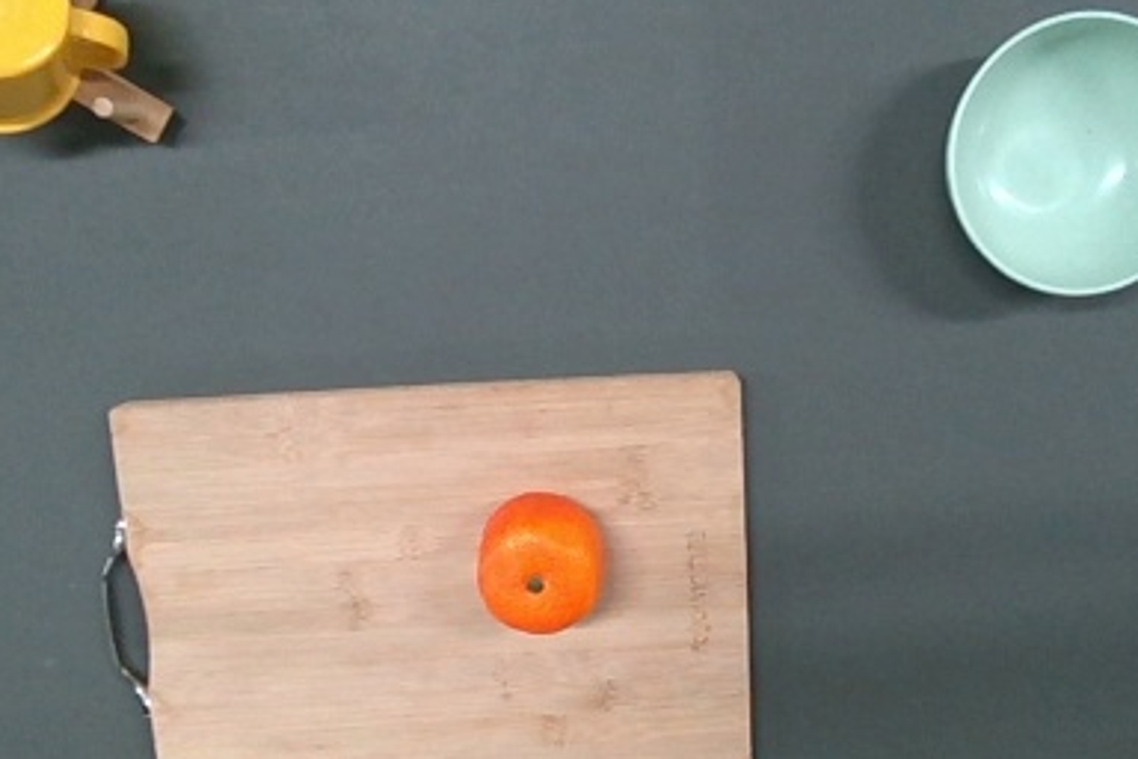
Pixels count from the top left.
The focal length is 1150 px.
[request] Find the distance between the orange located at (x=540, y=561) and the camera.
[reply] 557 millimetres
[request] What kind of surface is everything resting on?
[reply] Everything is on a plain dark grey surface.
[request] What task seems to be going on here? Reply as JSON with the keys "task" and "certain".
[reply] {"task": "possibly picking up the orange fruit from the cutting board", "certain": false}
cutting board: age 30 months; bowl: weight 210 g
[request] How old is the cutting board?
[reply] 30 months
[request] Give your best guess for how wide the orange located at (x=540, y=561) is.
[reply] 63 millimetres
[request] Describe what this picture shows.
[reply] An orange citrus fruit sits on a wooden cutting board with a metal handle, with part of a light green bowl at the upper right and part of a yellow cup by a piece of wood at the upper left.
